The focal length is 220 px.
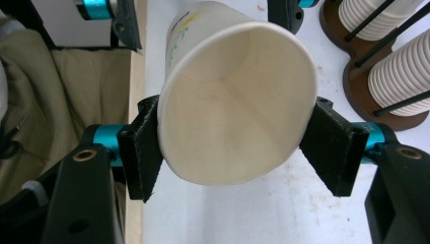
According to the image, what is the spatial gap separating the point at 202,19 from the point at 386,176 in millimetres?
78

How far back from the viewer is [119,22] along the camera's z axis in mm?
96

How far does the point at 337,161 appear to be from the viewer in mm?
76

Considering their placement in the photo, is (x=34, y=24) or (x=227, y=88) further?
(x=34, y=24)

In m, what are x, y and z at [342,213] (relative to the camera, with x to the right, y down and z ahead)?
(0.127, 0.092, 0.218)

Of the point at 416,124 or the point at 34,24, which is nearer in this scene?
the point at 416,124

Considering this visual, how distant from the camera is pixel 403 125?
0.250m

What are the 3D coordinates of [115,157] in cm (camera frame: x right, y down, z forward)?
(-3.1, 1.1, 7.0)

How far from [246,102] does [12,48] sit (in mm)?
344

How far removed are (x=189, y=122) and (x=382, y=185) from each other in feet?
0.249

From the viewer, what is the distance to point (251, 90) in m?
0.121

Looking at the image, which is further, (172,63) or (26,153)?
(26,153)

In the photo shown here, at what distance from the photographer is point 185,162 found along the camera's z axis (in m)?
0.089

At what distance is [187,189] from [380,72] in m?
0.245

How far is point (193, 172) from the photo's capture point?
90mm

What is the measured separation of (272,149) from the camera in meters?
0.100

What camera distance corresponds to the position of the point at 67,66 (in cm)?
32.2
